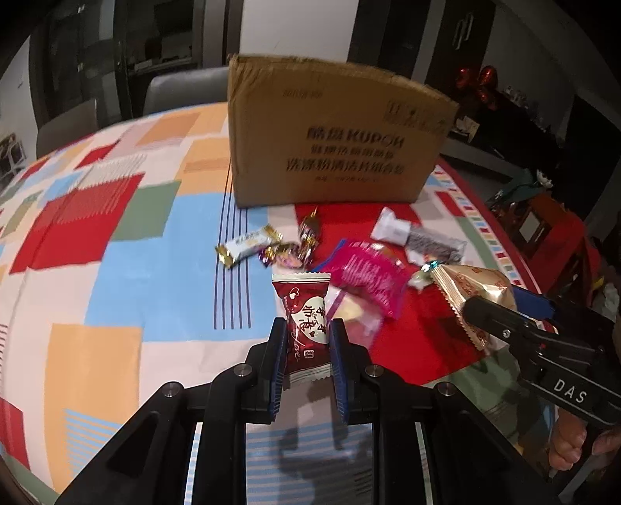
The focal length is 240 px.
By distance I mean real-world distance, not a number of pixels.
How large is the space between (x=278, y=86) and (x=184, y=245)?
0.542 ft

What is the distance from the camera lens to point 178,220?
22.8 cm

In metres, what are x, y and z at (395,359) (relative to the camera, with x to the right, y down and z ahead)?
(0.066, 0.081, 0.163)

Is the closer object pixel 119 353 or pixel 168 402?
pixel 168 402

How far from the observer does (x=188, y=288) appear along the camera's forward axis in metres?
0.180

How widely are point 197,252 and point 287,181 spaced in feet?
0.364

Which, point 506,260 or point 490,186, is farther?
point 490,186

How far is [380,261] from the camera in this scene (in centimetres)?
18.7

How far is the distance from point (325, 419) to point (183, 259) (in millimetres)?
177

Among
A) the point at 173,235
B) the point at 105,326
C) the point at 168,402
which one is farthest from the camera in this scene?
the point at 173,235

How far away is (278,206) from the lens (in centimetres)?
25.9

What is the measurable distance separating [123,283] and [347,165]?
24.6 cm

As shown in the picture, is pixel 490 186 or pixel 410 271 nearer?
pixel 410 271

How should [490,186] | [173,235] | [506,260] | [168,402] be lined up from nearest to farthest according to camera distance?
[168,402] → [173,235] → [506,260] → [490,186]

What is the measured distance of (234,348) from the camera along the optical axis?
0.155 metres

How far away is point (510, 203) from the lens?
42.5cm

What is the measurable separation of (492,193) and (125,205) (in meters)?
3.055

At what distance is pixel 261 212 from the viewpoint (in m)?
0.250

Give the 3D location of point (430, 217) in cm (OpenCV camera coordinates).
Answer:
(16.1, -4.8, 29.0)

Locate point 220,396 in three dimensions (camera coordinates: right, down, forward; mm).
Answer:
(-27, 43, 59)

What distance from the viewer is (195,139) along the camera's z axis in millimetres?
364

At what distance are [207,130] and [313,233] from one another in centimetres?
34.3

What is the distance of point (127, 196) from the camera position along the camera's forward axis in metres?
0.248
